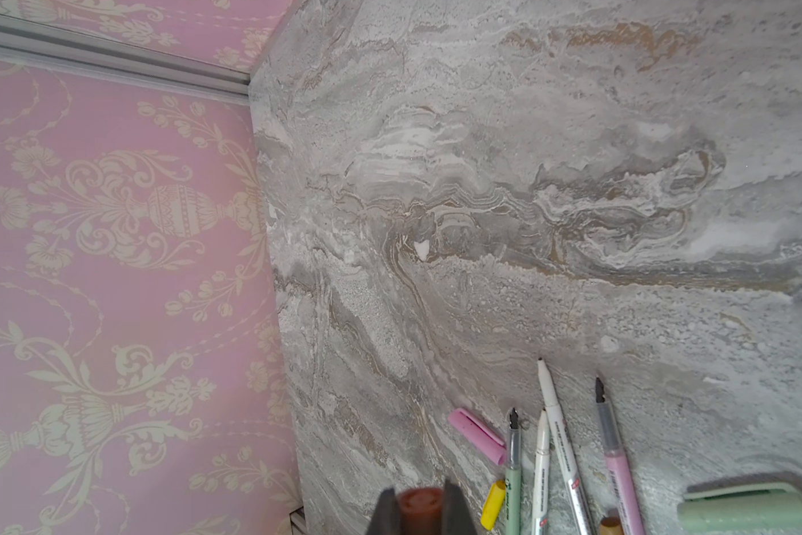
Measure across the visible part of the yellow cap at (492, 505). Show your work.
Actual span: about 4.5 cm
Edge pixels: (484, 528), (503, 479)
Apparent span = sqrt((503 - 484)^2 + (528 - 479)^2) = 53 px
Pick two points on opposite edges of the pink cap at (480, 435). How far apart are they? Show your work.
Actual span: about 5.8 cm
Edge pixels: (453, 410), (507, 459)
Apparent span = sqrt((507 - 453)^2 + (459 - 410)^2) = 73 px
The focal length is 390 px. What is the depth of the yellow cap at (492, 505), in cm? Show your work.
Depth = focal length * actual span / apparent span = 390 * 4.5 / 53 = 33.1 cm
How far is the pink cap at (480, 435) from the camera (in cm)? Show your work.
Depth = focal length * actual span / apparent span = 390 * 5.8 / 73 = 31.0 cm
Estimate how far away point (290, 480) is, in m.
0.709
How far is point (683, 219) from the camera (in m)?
0.201
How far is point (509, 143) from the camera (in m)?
0.275
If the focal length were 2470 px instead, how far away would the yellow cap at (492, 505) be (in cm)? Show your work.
Depth = focal length * actual span / apparent span = 2470 * 4.5 / 53 = 209.7 cm
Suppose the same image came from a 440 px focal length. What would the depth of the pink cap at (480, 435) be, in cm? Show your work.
Depth = focal length * actual span / apparent span = 440 * 5.8 / 73 = 35.0 cm
